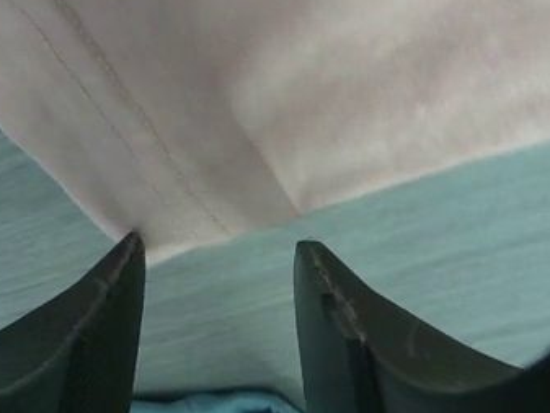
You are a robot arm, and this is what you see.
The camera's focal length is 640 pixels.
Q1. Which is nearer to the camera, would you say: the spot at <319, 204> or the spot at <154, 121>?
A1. the spot at <154, 121>

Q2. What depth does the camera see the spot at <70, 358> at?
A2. approximately 0.080 m

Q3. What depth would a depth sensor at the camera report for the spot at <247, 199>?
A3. approximately 0.149 m

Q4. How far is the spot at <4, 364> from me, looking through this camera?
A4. approximately 0.075 m

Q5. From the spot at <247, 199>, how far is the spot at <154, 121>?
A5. approximately 0.031 m

